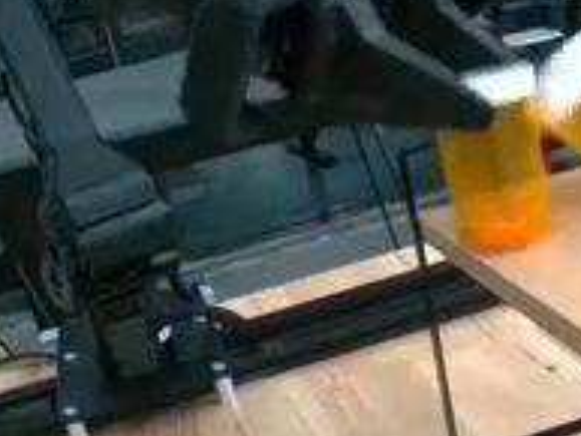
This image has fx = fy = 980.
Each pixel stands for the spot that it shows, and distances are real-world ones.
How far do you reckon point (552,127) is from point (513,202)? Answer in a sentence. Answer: In the real scene, point (552,127) and point (513,202) are separated by 35 millimetres, point to point.
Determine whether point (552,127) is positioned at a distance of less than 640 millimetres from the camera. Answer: yep
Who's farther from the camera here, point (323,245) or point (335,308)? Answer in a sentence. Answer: When point (323,245) and point (335,308) are compared by camera distance, the farther is point (323,245).
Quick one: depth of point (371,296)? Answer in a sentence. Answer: The estimated depth of point (371,296) from the camera is 750 millimetres.
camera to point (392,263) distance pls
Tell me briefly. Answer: Point (392,263) appears at a camera distance of 835 millimetres.
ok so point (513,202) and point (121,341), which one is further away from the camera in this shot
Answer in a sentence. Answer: Between point (513,202) and point (121,341), the more distant from the lens is point (121,341).
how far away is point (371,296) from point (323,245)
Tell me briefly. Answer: Point (323,245) and point (371,296) sit about 2681 millimetres from each other.
